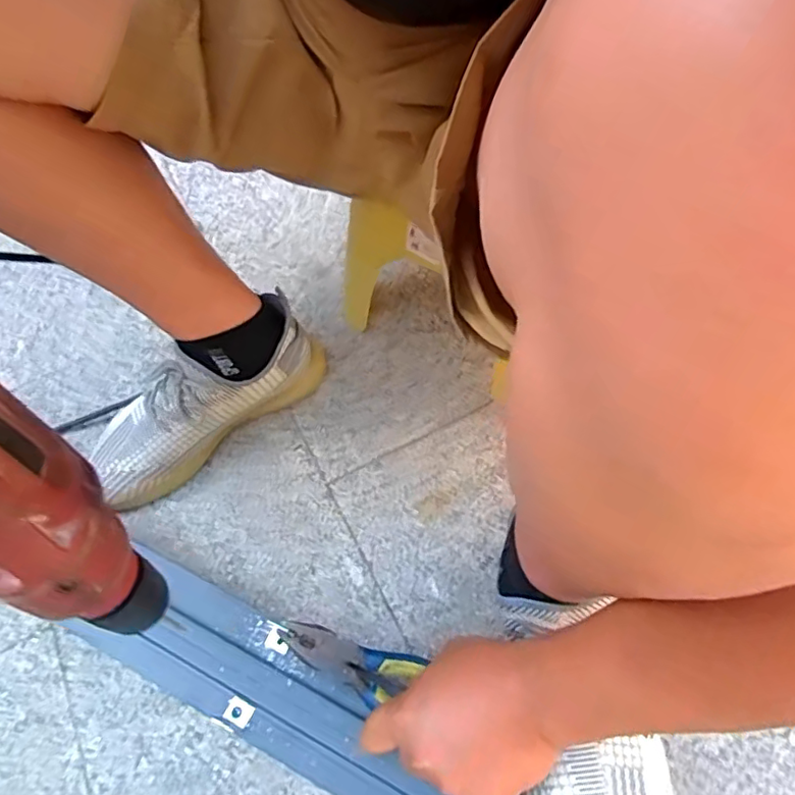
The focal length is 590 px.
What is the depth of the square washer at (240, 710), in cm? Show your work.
Edge pixels: (245, 700), (232, 726)
Real span ≈ 2.3 cm
Apparent span = √((245 − 232)² + (726 − 700)²) = 29 px
Depth = focal length × real span / apparent span = 590 × 2.3 / 29 = 46.8 cm
